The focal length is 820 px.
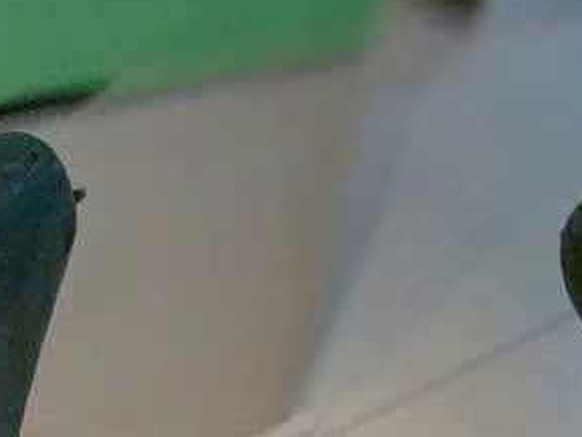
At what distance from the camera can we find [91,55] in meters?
0.43

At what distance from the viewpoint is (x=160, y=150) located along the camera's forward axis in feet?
1.67

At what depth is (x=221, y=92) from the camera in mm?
501

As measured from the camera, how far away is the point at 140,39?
0.44m

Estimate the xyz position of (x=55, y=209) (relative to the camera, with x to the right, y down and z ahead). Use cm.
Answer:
(-2.8, -0.1, 9.7)

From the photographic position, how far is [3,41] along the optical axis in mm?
395

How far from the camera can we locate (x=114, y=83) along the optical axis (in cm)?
45.0

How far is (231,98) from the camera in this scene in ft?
1.67

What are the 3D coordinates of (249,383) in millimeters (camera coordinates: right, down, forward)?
(-39, 150, 777)

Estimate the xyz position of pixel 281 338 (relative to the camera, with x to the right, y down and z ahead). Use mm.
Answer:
(-9, 108, 763)

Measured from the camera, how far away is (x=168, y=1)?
0.43m

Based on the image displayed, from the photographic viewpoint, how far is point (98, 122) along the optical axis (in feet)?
1.52
